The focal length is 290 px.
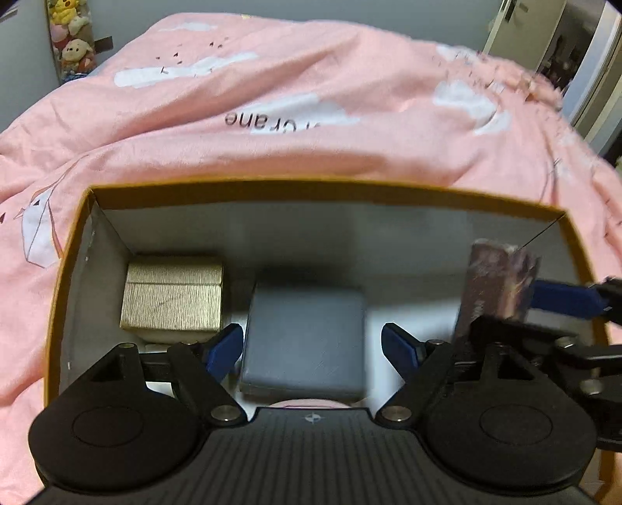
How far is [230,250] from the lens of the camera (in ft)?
0.513

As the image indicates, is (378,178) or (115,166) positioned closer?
(115,166)

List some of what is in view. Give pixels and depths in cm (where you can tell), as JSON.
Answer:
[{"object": "dark grey square box", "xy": [303, 350], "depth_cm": 16.4}, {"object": "printed box", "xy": [494, 288], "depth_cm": 11.4}, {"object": "door", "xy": [523, 31]}, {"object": "open cardboard box", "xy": [311, 190], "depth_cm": 12.3}, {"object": "gold box", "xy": [173, 297], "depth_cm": 13.9}]

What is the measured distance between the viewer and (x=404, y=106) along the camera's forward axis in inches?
13.67

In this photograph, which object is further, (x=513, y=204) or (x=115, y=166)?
(x=115, y=166)

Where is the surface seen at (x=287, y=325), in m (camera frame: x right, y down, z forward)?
(-0.015, 0.039, 0.170)

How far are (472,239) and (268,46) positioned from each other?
1.272 ft

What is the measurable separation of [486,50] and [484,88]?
4.254ft

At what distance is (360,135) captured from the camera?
26.6 centimetres

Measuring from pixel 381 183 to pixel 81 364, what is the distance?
15.2cm

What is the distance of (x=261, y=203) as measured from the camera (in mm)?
126

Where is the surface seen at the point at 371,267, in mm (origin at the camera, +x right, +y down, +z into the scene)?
(41, 6, 200)

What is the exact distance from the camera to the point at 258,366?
0.510ft

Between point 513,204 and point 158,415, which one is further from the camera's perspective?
point 513,204

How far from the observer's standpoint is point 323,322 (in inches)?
6.87

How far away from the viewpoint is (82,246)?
9.5 centimetres

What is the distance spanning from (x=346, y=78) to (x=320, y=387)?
1.172ft

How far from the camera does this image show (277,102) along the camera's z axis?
12.00 inches
